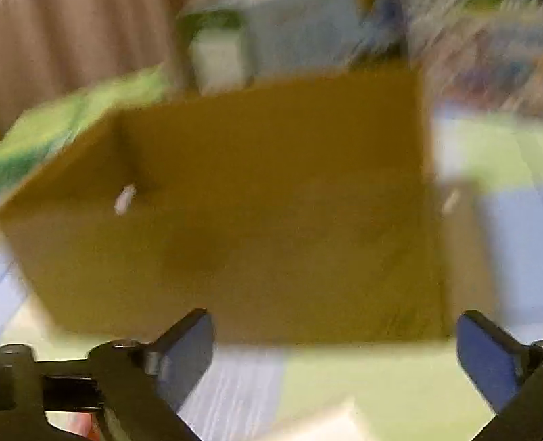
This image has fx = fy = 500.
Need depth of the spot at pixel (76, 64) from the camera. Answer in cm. 162.6
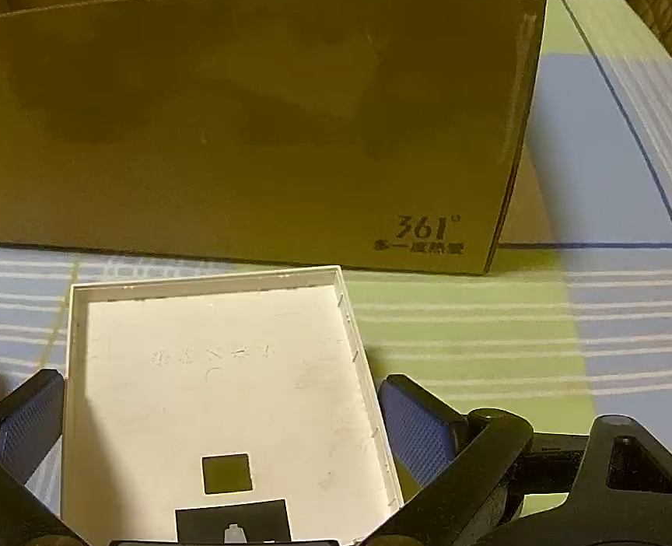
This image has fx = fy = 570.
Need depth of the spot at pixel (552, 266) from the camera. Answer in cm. 25.0
